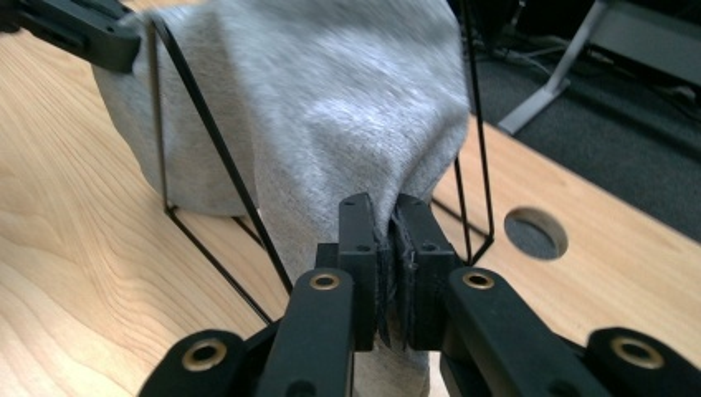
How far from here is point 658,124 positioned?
1405mm

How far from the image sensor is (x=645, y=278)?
0.265m

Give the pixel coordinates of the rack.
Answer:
[220, 148]

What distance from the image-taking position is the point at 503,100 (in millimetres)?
1444

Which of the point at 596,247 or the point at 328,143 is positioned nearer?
the point at 328,143

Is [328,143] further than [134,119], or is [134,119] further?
[134,119]

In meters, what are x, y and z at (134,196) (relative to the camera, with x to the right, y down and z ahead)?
(-0.168, -0.002, 0.279)

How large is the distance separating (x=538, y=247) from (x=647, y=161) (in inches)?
53.78

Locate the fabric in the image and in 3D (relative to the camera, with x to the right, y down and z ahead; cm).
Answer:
[331, 106], at (-0.6, -3.1, 12.4)

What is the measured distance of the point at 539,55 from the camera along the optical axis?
163.4cm

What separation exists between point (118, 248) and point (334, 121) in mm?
215

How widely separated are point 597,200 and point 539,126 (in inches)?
47.47

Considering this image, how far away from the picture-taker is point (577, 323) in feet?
0.789

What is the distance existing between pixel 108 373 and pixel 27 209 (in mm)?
151

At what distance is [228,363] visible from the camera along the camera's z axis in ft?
0.169

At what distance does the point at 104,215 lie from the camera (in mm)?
266

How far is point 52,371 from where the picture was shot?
202 millimetres

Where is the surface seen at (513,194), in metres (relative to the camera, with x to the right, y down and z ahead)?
(0.140, -0.003, 0.306)

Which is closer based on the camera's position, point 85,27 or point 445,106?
point 445,106
